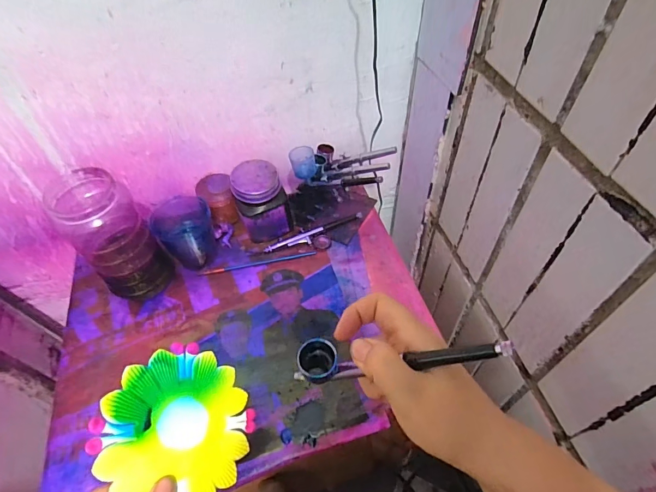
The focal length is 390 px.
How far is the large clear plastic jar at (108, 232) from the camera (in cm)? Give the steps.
Edges: (63, 175), (162, 289)
Actual span across the view ≈ 18.2 cm
Span in pixels = sqrt((162 - 63)^2 + (289 - 175)^2) = 151 px
Depth = focal length * actual span / span in pixels = 390 * 18.2 / 151 = 47.0 cm
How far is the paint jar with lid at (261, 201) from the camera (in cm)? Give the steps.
Edges: (248, 160), (275, 239)
Actual span across the view ≈ 11.7 cm
Span in pixels = sqrt((275 - 248)^2 + (239 - 160)^2) = 83 px
Depth = focal length * actual span / span in pixels = 390 * 11.7 / 83 = 55.0 cm
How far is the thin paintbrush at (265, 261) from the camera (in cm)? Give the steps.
Edges: (200, 274), (317, 252)
Actual span across the view ≈ 16.6 cm
Span in pixels = sqrt((317 - 200)^2 + (274 - 252)^2) = 119 px
Depth = focal length * actual span / span in pixels = 390 * 16.6 / 119 = 54.4 cm
